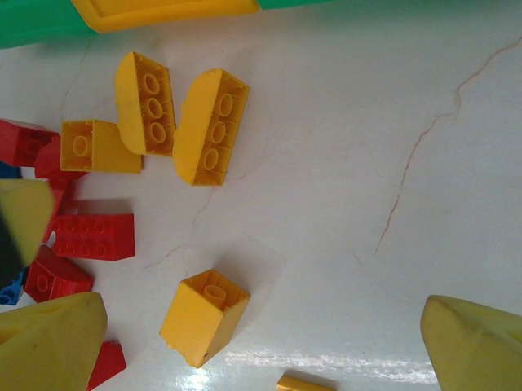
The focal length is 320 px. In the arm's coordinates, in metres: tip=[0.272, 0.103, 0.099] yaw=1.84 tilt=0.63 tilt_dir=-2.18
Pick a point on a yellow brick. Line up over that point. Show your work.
Yellow brick: at (204, 315)
Going straight down, the gripper lands at: (330, 258)
Gap right in the image ≈ -0.059 m
Gap up in the image ≈ -0.031 m
Image right, in the arm's axes = (cos(yaw), sin(yaw)) = (cos(1.84), sin(1.84)) = (-0.266, 0.964)
Image up, in the arm's axes = (-sin(yaw), cos(yaw)) = (-0.964, -0.266)
Move = gap right * image right + gap up * image up = -0.059 * (-0.266, 0.964) + (-0.031) * (-0.964, -0.266) = (0.046, -0.049) m
Target = tip + move = (0.272, 0.103) + (0.046, -0.049) = (0.318, 0.054) m
Distance to move = sqrt(0.046^2 + (-0.049)^2) = 0.067 m
Lined up to begin with (within 0.02 m)? 0.067 >= 0.02, so no
